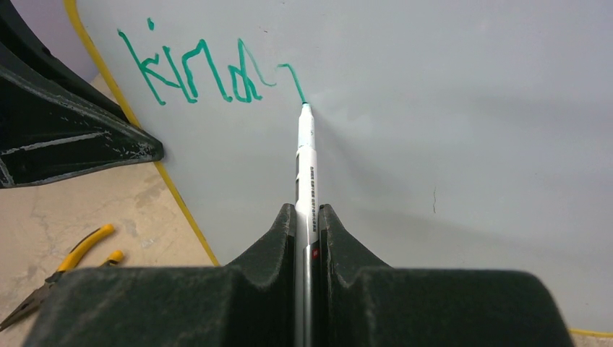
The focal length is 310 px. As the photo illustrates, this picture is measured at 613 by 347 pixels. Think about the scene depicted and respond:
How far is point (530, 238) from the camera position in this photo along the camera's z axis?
20.1 centimetres

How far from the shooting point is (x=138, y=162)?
8.24 inches

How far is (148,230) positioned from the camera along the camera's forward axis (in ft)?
1.321

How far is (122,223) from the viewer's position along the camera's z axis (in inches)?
16.40

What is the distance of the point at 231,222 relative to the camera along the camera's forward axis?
25.4 cm

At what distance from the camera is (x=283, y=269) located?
81 millimetres

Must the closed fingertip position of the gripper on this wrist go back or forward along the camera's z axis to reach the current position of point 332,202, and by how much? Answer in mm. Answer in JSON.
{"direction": "forward", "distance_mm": 67}

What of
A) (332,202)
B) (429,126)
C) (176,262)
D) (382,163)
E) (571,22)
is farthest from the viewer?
(176,262)

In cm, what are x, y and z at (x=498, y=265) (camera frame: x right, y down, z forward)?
(13.5, 6.4, 22.5)

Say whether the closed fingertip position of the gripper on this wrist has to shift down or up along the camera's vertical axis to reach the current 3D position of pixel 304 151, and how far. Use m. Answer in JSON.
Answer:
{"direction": "up", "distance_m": 0.039}

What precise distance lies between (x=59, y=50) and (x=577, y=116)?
742 millimetres

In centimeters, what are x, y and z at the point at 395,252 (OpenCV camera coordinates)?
(6.3, 5.7, 23.9)

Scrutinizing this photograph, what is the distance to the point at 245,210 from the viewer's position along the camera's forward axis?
0.240 m

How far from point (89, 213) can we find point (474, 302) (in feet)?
1.722

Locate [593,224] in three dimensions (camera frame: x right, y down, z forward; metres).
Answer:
(0.166, 0.027, 0.183)

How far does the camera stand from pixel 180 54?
165 mm

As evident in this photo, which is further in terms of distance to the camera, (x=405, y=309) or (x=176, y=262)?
(x=176, y=262)

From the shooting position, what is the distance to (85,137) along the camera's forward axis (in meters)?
0.188

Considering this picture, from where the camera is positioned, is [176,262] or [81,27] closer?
[81,27]

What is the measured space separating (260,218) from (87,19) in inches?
6.31

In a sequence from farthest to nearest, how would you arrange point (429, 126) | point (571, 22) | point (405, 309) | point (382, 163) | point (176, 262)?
1. point (176, 262)
2. point (382, 163)
3. point (429, 126)
4. point (571, 22)
5. point (405, 309)

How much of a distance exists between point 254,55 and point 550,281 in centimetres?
25.4

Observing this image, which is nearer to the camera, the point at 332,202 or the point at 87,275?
the point at 87,275

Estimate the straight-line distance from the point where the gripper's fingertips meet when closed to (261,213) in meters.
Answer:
0.098

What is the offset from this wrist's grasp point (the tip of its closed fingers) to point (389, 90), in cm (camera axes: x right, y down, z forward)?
(4.0, -7.0, 0.8)

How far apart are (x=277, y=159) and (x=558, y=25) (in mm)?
151

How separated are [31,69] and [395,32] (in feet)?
0.619
